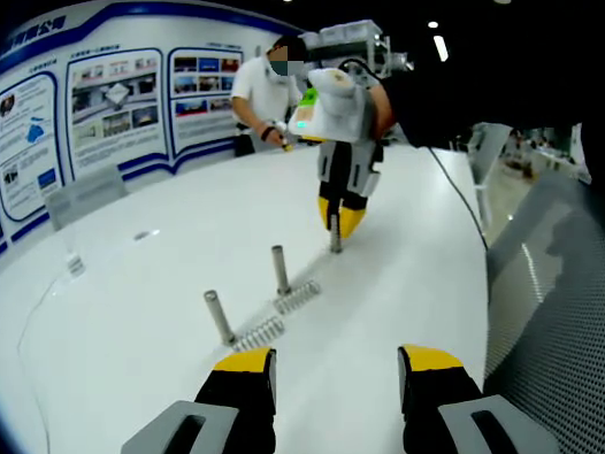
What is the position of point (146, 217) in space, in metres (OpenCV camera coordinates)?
(-0.416, -0.027, 0.552)

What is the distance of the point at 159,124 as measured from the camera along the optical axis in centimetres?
183.7

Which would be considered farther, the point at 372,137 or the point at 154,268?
the point at 154,268

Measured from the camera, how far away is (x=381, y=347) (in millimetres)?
186

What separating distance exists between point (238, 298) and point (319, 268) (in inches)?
4.23

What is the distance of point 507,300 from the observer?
213 mm

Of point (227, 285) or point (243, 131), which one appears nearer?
point (227, 285)

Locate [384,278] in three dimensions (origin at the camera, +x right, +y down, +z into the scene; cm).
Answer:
(9.7, 6.2, 27.4)

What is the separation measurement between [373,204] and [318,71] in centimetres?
35.2

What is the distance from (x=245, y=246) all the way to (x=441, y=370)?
33.4cm

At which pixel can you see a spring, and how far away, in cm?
(258, 335), 20.8 cm

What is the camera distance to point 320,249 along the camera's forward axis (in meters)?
0.347

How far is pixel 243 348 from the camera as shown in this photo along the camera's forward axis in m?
0.192

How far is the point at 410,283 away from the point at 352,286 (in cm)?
6.9

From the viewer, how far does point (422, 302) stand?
22.9 centimetres

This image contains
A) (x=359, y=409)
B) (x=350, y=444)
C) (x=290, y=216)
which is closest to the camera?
(x=350, y=444)

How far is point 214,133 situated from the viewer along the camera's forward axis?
7.785ft

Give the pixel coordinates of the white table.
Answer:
(119, 343)

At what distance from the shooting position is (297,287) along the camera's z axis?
27.3 cm
